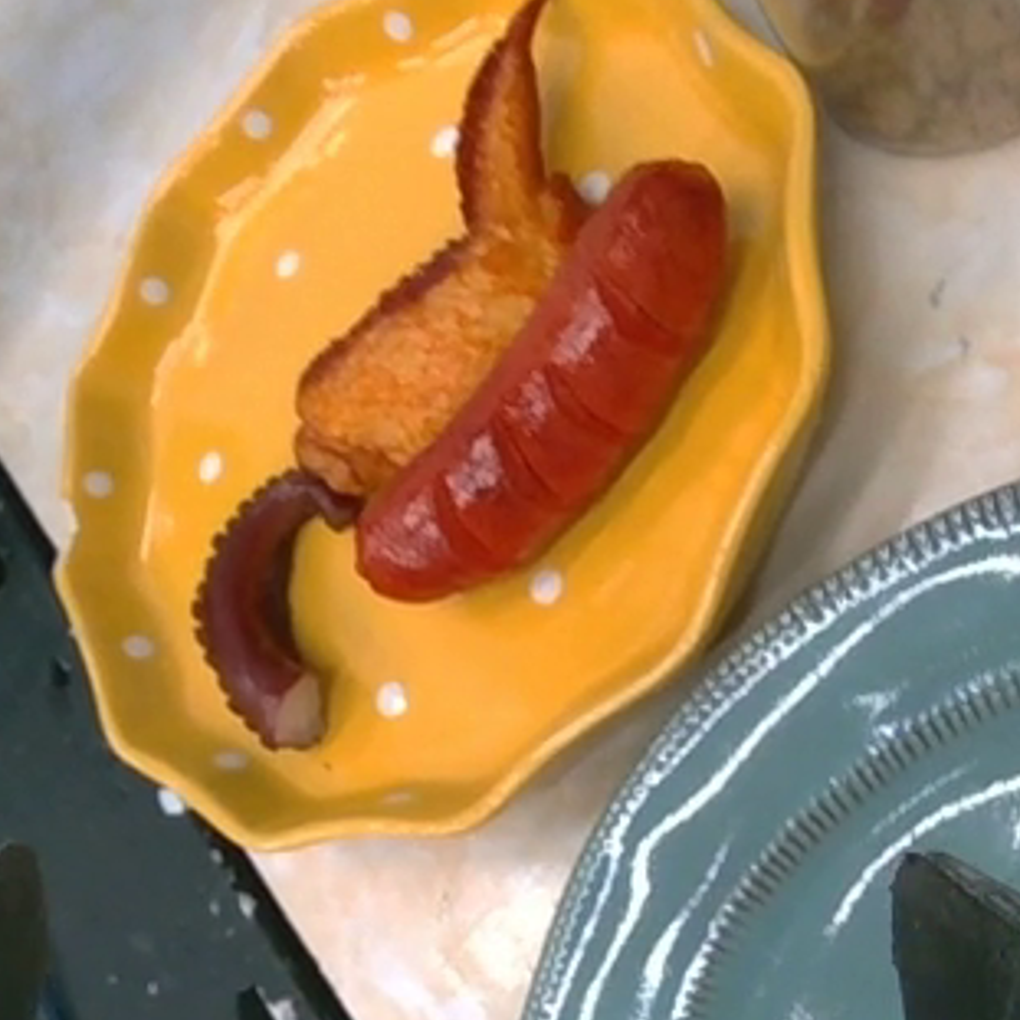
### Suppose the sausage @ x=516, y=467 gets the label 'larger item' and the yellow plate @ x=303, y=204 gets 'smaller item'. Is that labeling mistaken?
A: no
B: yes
B

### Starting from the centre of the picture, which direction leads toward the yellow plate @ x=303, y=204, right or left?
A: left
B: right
A

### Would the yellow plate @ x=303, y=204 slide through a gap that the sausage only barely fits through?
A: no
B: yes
A

